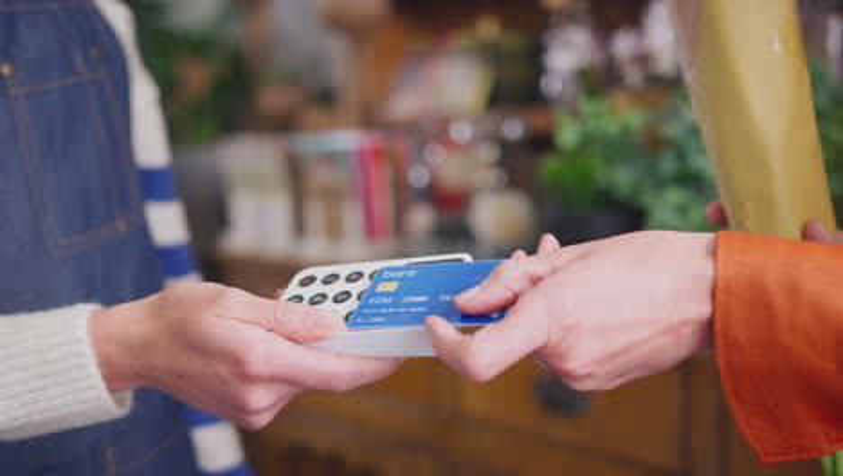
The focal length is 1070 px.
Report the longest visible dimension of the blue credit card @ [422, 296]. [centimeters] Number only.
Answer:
8.1
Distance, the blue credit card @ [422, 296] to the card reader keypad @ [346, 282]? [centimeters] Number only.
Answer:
5.3
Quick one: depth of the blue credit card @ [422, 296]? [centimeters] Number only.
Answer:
52.8
